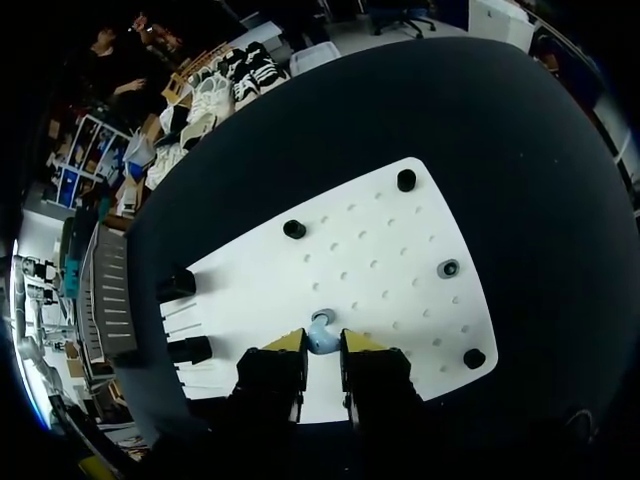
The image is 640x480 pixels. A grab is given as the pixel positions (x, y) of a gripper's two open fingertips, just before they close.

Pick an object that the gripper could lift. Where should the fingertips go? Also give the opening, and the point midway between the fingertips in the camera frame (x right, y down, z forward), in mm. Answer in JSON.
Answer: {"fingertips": [[207, 321], [211, 369]], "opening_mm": 45, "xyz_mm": [-98, 81, 147]}

